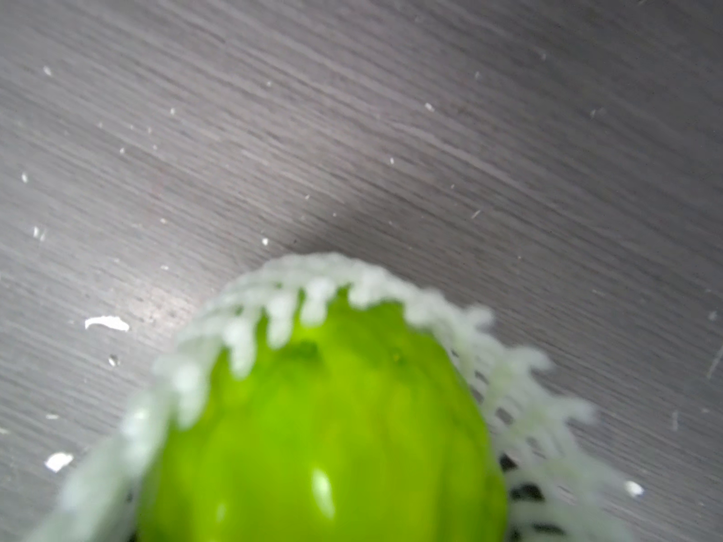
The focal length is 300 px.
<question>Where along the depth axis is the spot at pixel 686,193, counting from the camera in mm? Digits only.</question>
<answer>109</answer>
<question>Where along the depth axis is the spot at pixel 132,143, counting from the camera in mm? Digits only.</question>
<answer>93</answer>
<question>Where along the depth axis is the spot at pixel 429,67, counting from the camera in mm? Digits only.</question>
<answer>97</answer>
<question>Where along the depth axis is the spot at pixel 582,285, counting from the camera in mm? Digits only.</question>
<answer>111</answer>
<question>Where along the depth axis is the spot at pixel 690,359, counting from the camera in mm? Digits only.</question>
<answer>118</answer>
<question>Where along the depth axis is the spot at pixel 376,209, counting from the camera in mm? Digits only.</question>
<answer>102</answer>
